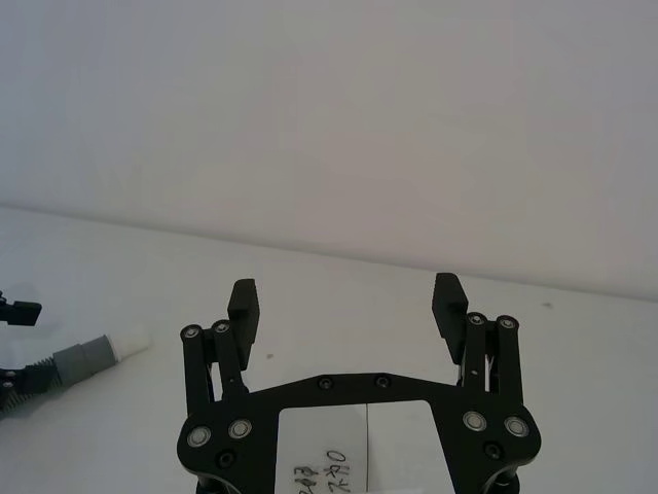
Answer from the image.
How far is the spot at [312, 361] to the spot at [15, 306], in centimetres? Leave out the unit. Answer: 21.8
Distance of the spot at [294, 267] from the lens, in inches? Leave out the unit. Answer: 16.6
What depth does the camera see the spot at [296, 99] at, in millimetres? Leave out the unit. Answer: 376
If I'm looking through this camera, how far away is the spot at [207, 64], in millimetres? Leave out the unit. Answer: 376
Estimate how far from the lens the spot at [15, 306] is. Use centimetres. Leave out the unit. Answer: 28.8
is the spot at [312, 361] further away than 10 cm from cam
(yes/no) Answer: Yes.
